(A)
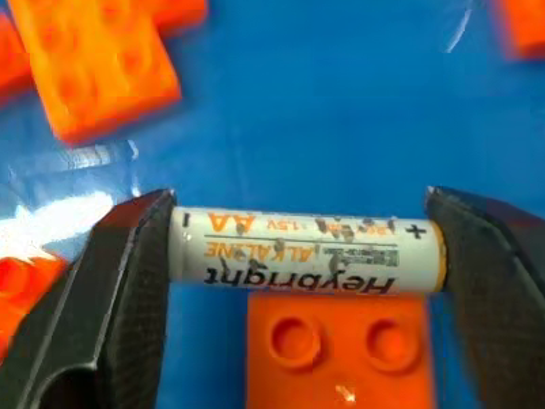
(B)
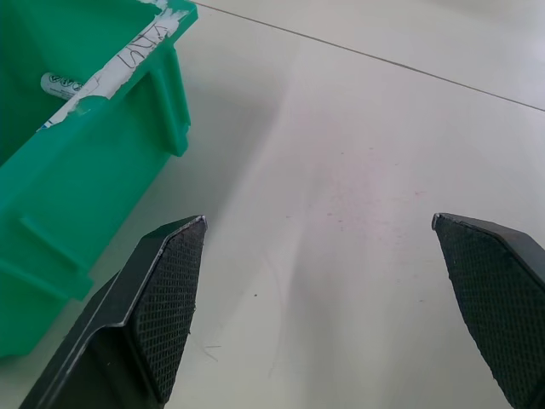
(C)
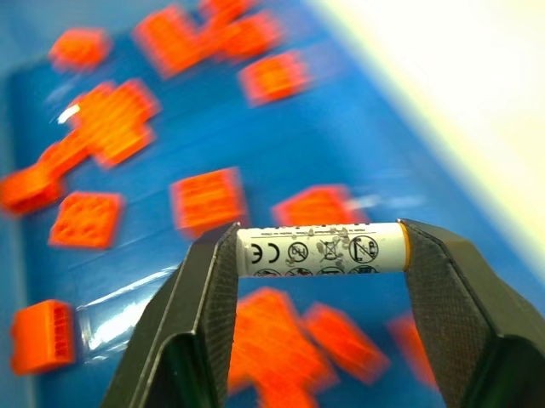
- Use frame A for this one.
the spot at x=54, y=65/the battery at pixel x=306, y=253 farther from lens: The spot at x=54, y=65
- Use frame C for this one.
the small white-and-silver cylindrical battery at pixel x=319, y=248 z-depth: 0.092 m
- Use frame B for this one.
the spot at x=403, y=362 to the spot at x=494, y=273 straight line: 0.080 m
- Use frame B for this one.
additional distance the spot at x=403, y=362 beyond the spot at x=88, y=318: 0.079 m
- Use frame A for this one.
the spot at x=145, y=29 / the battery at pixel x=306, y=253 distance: 0.074 m
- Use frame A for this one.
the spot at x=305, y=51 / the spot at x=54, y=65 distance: 0.065 m
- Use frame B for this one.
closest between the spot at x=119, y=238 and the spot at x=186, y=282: The spot at x=186, y=282
